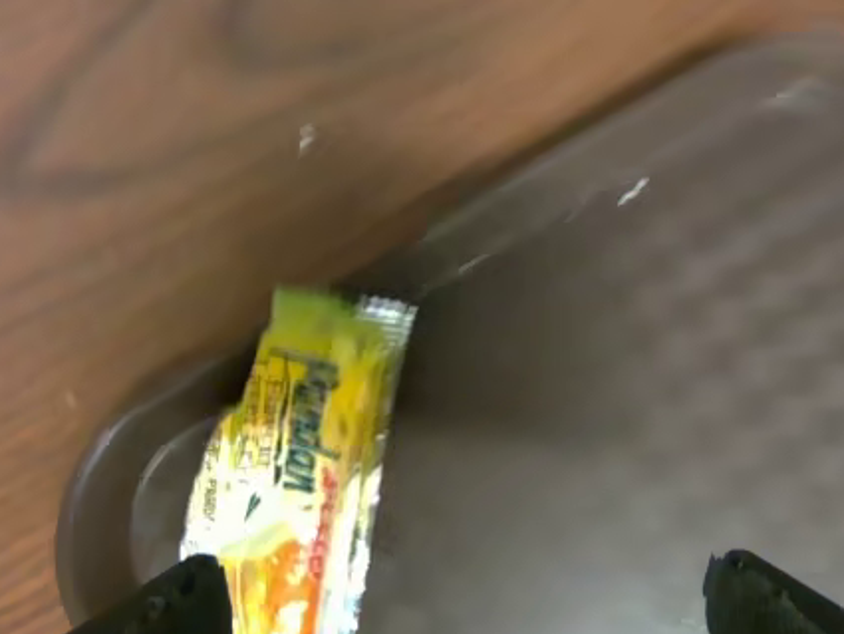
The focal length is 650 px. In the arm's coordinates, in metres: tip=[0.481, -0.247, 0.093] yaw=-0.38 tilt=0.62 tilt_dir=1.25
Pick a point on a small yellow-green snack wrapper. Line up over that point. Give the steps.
Small yellow-green snack wrapper: pixel (302, 499)
Where the gripper would land: (473, 529)
Error right in the picture ≈ -0.047 m
Error up in the picture ≈ 0.008 m
Picture right, in the arm's axes = (cos(yaw), sin(yaw)) = (cos(-0.38), sin(-0.38)) = (0.929, -0.371)
Picture up, in the arm's axes = (-sin(yaw), cos(yaw)) = (0.371, 0.929)
Move = error right * picture right + error up * picture up = -0.047 * (0.929, -0.371) + 0.008 * (0.371, 0.929) = (-0.041, 0.025) m
Goal = tip + move = (0.481, -0.247) + (-0.041, 0.025) = (0.440, -0.222) m
Distance to move = sqrt((-0.041)^2 + 0.025^2) = 0.048 m
Lined up before the move (within 0.02 m)? 0.048 >= 0.02, so no
